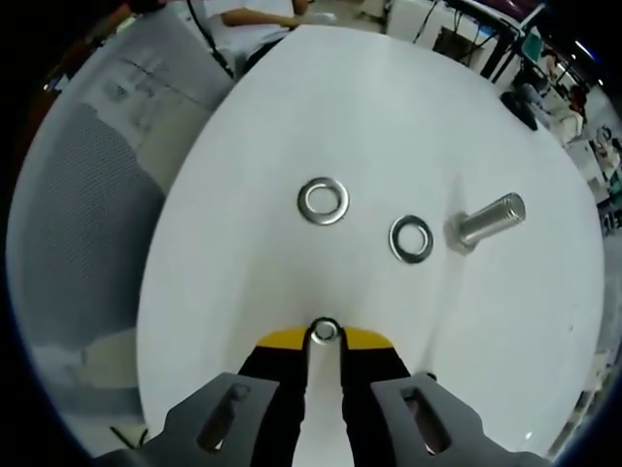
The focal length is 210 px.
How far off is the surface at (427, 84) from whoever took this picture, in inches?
About 7.4 inches
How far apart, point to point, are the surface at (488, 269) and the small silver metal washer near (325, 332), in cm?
About 14.6 centimeters
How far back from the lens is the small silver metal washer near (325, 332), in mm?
About 122 millimeters
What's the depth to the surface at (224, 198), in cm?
About 14.4 centimeters
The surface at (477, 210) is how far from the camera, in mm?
About 144 millimeters
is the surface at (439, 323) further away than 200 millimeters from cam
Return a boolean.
False
